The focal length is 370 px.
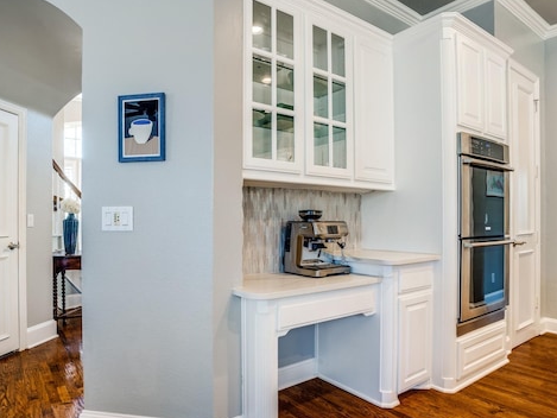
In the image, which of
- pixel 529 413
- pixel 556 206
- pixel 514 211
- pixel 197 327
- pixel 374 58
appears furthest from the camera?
pixel 556 206

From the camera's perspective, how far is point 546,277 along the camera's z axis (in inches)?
144

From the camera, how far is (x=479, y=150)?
2564 millimetres

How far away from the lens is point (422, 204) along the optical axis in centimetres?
253

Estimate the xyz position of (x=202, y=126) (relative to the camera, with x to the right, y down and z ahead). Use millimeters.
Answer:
(-358, -381, 1713)

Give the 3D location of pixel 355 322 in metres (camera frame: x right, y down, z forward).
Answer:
(0.47, 0.70, 2.29)

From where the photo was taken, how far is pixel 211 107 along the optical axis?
1.72 meters

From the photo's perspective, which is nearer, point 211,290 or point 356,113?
point 211,290

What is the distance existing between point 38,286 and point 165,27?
2.59 m

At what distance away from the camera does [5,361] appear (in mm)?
2669

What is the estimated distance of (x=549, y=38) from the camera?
12.4ft

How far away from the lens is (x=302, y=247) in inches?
88.7

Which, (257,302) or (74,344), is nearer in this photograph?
(257,302)

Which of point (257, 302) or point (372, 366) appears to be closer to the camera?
point (257, 302)

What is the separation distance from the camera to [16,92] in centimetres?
272

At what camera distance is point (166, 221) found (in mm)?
1716

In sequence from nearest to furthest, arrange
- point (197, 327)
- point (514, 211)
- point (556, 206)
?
point (197, 327) < point (514, 211) < point (556, 206)

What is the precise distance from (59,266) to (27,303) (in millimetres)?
516

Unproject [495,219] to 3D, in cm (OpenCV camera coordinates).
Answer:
(153, 8, 272)

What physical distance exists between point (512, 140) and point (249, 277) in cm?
237

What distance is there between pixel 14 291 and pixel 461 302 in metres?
3.34

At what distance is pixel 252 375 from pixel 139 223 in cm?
90

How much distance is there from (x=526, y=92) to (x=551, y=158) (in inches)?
29.8
